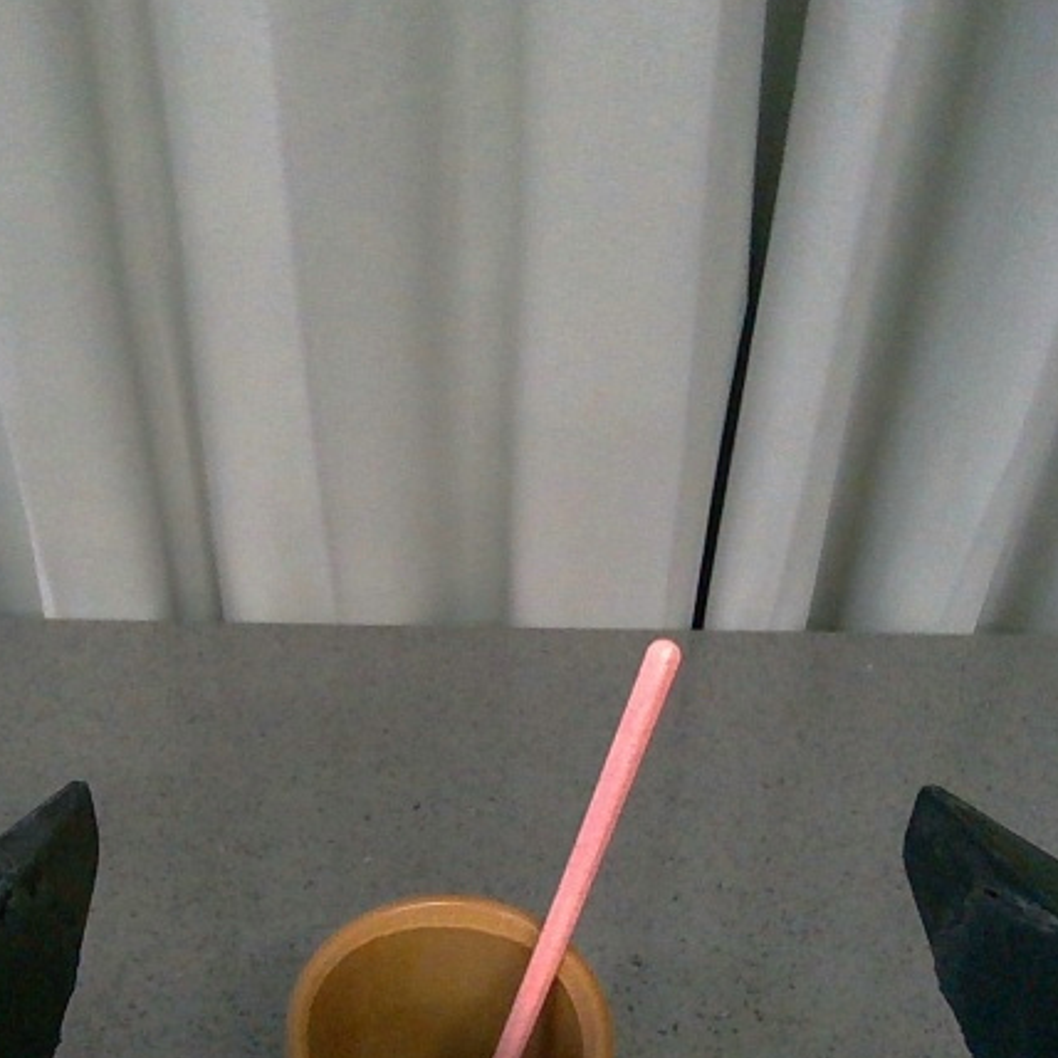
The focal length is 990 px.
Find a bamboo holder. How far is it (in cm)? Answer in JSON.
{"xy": [451, 1036], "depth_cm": 30.0}
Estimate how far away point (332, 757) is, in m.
0.545
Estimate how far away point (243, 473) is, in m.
0.620
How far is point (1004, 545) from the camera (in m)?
0.619
